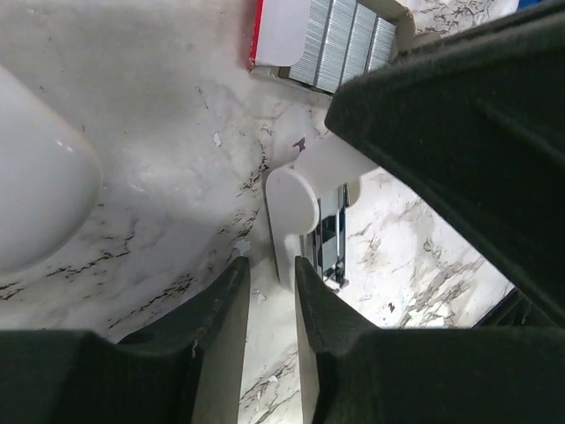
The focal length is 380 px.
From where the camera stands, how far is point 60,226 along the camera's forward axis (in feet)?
0.202

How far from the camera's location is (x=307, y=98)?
0.150 m

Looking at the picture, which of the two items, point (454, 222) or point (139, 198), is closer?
point (454, 222)

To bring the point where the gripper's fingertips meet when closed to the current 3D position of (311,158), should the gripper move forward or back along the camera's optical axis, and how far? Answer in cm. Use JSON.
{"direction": "back", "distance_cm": 2.6}

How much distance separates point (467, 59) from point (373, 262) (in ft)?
0.505

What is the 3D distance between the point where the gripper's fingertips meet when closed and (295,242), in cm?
1.3

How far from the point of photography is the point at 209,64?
121 millimetres

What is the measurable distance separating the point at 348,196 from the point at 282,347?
0.271 ft

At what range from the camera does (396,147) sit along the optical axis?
0.089 meters

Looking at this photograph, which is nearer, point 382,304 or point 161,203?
point 161,203

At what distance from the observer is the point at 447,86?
7.6cm

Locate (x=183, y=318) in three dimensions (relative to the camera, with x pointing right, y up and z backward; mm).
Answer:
(-22, -24, -86)

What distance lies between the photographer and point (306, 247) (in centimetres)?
14.9

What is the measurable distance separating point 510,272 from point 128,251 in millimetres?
105

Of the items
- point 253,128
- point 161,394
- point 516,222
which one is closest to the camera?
point 161,394

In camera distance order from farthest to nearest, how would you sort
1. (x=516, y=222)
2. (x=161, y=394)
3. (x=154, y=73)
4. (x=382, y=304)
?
(x=382, y=304) → (x=154, y=73) → (x=516, y=222) → (x=161, y=394)

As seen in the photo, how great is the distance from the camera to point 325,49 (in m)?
0.141

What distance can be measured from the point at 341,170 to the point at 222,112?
0.147 ft

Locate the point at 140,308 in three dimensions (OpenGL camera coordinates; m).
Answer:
(-0.048, -0.033, -0.129)

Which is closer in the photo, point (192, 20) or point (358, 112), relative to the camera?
point (358, 112)

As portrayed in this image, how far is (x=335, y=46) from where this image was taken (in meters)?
0.143

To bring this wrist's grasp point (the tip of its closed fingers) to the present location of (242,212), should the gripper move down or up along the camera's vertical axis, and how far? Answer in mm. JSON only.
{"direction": "up", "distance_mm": 20}

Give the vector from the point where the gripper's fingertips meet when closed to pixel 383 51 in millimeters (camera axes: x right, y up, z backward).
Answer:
(47, 88, -12)

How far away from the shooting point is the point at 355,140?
9.5cm

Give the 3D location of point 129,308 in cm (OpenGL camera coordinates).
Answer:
(-5.1, -3.2, -12.7)

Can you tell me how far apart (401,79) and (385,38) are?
92 mm

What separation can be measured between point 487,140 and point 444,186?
0.56 inches
